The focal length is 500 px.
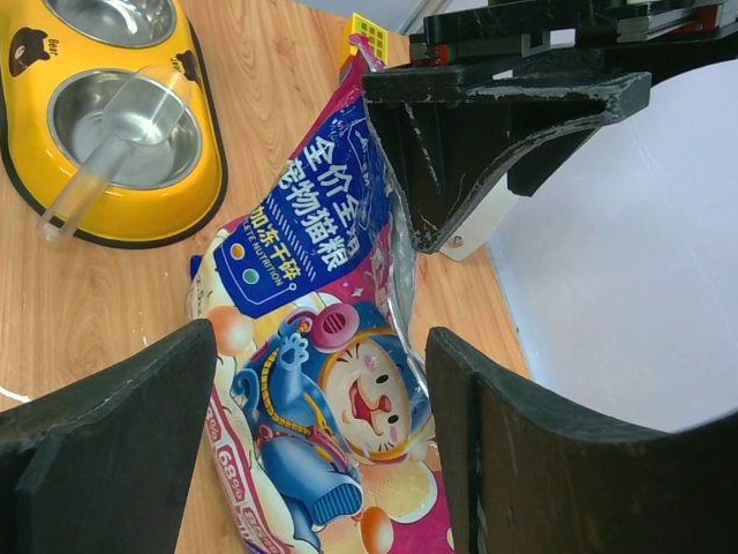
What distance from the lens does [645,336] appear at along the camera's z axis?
1.945 feet

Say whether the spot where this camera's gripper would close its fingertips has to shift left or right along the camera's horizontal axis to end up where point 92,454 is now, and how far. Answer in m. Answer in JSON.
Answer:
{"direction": "left", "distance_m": 0.028}

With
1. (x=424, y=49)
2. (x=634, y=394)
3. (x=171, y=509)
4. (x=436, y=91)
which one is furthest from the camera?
(x=634, y=394)

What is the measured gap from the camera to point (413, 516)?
27.9 cm

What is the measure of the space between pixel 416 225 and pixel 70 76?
1.332 feet

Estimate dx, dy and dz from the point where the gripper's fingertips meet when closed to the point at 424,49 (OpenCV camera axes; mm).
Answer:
(37, -108, 50)

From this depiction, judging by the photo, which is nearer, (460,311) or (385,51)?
(460,311)

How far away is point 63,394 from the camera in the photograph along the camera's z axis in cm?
8.8

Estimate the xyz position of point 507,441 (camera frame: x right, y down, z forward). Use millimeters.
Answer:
(21, 25, 76)

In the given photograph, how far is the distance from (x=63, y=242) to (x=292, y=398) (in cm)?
27.3

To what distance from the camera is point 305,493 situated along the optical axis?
1.047 ft

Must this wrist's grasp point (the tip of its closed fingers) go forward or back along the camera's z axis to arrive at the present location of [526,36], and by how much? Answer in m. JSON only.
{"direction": "forward", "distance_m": 0.031}

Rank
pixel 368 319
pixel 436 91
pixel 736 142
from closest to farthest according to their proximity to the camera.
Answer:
pixel 436 91 < pixel 368 319 < pixel 736 142

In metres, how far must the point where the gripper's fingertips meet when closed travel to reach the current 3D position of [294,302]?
0.20

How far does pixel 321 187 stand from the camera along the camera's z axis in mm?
322

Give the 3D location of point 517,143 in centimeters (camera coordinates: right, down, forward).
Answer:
(5.1, -4.6, 17.4)

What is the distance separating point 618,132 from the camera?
619 millimetres

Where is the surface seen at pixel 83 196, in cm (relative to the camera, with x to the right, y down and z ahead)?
(-23.8, -6.7, 39.5)

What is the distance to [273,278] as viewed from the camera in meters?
0.34

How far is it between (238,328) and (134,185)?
0.19 meters

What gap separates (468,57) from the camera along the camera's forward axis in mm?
195

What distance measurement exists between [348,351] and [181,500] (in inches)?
8.07

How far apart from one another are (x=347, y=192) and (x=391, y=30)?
692 millimetres

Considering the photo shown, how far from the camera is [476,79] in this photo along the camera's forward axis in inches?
6.75

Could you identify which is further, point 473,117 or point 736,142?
point 736,142

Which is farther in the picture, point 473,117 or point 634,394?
point 634,394

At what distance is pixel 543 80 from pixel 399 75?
0.05 metres
